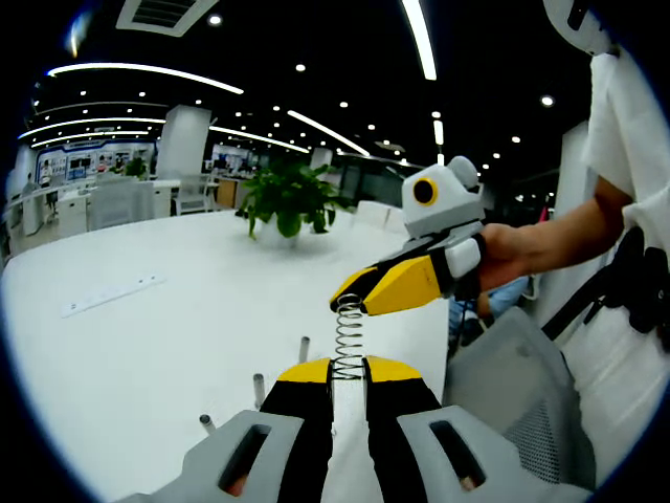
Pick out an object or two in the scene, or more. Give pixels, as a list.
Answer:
- thin coiled steel spring (348, 335)

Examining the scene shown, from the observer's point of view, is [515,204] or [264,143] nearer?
[515,204]

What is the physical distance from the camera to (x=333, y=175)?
18.167 ft

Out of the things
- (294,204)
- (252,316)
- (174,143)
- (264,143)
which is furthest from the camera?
(264,143)

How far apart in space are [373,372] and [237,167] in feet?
21.278

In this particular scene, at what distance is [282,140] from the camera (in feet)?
18.114

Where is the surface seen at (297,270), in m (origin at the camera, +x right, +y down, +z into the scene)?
(-0.125, 0.040, 0.599)

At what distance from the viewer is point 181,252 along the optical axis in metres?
0.531

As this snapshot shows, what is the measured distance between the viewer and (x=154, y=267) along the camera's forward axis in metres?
0.410

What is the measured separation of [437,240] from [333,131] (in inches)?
233.96

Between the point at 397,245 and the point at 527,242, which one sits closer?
the point at 527,242

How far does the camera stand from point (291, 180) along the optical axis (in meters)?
0.627

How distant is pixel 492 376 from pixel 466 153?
5822mm

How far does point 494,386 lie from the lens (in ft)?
0.688

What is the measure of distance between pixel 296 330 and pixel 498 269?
1.049 ft

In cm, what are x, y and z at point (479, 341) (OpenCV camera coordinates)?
(23.3, 14.5, 30.8)

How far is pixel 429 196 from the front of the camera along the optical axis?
0.646ft

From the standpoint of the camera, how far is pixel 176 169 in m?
3.773
